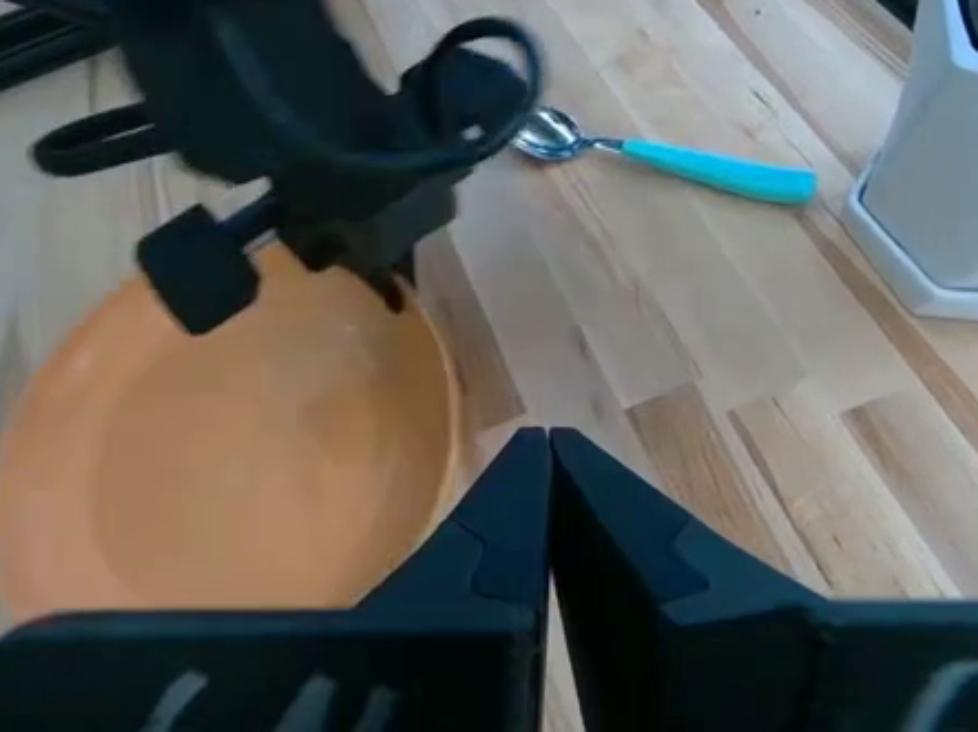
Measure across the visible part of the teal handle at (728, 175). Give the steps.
True span ≈ 10.5 cm
Opposite edges: (631, 158), (812, 190)
Apparent span = √((812 - 631)² + (190 - 158)²) = 184 px
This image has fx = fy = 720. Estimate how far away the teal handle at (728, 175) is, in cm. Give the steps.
Distance from the camera = focal length · true span / apparent span = 720 · 10.5 / 184 = 41.1 cm
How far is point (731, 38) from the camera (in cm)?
48.3
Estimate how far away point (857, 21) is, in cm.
47.1
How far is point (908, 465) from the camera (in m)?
0.328
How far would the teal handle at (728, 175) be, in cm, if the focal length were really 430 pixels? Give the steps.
Distance from the camera = focal length · true span / apparent span = 430 · 10.5 / 184 = 24.5 cm
